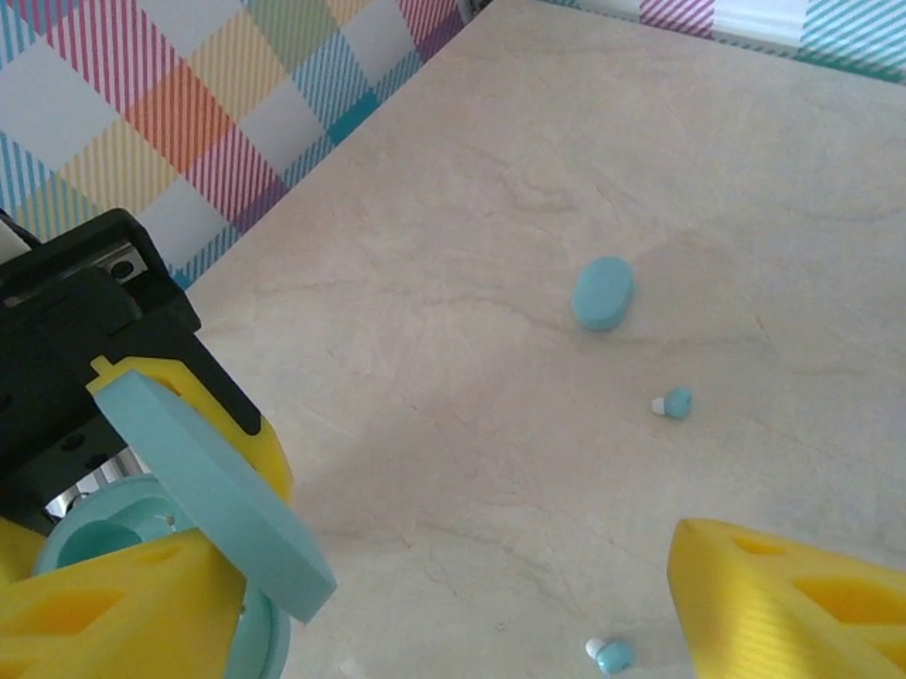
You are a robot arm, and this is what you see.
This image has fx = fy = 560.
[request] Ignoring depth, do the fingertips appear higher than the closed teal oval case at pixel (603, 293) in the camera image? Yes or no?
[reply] no
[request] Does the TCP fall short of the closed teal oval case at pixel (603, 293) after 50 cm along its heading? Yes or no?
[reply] no
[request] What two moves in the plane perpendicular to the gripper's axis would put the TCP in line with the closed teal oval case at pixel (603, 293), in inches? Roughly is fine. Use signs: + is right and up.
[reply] 5, -3
